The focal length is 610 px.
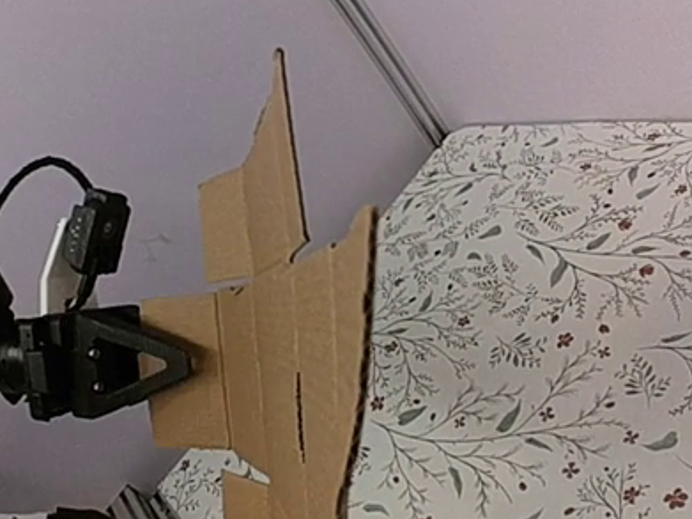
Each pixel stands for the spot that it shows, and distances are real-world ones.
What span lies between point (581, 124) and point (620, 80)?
0.332 feet

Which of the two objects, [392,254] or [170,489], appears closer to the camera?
[170,489]

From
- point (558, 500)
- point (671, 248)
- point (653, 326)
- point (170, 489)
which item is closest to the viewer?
point (558, 500)

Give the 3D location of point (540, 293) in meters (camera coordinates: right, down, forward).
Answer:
(0.200, 0.035, 0.599)

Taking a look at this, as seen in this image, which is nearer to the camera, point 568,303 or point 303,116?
point 568,303

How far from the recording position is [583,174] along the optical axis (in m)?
0.687

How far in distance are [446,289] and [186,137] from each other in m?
0.386

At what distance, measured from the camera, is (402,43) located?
2.891 ft

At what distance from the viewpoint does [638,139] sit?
66.5 cm

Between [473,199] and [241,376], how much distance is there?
538mm

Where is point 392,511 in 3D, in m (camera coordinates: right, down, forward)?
(0.043, 0.229, 0.518)

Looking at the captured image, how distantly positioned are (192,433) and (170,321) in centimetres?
7.0

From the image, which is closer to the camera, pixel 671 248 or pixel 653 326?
pixel 653 326

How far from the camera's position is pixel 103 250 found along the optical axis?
1.215 feet

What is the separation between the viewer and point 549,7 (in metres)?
0.654

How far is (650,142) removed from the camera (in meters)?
0.649

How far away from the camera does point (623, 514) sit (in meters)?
0.389

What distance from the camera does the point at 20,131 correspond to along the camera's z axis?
64.0 cm

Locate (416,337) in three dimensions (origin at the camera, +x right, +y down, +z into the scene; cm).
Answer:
(7.9, 8.7, 67.0)

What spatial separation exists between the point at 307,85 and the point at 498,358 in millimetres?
495

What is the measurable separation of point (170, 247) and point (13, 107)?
273 millimetres

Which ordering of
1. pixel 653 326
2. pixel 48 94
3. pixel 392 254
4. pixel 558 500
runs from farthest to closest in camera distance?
pixel 392 254
pixel 48 94
pixel 653 326
pixel 558 500

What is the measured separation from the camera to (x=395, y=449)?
569mm
